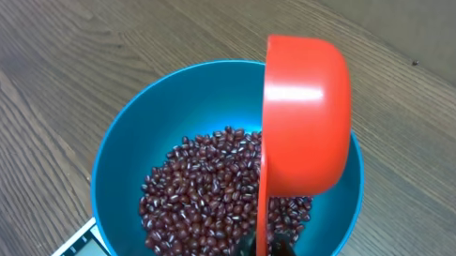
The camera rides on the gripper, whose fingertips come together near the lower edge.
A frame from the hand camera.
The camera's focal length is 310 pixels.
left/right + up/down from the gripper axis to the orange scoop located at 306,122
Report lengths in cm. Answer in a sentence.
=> To center the orange scoop located at 306,122 on the tool axis, the gripper moves 1 cm to the right and 4 cm up.
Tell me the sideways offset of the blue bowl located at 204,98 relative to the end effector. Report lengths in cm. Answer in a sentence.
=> To line the gripper up with the blue bowl located at 204,98, it needs to move 6 cm to the left.
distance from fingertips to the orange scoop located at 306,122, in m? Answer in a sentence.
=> The straight-line distance between the gripper tips and the orange scoop located at 306,122 is 0.04 m.
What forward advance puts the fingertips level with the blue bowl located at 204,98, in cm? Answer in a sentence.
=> Moving straight along its axis, the tool tip reaches the level of the blue bowl located at 204,98 after 17 cm.
